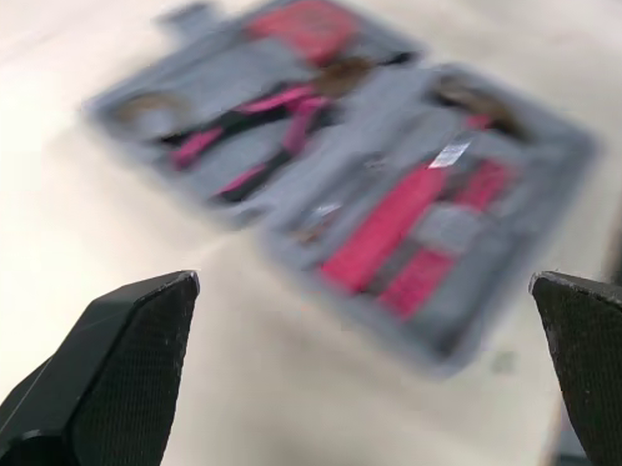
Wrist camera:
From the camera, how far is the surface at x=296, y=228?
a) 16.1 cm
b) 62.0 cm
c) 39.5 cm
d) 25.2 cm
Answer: d
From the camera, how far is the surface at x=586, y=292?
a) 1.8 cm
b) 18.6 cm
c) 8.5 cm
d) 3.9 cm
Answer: c
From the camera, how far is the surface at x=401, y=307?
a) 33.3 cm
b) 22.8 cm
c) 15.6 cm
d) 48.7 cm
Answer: b
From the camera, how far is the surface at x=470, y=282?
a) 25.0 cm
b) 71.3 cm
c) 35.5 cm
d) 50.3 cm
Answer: a
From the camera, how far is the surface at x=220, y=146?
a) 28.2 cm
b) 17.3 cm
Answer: a
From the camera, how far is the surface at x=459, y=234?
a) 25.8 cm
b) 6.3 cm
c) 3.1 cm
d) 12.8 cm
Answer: a
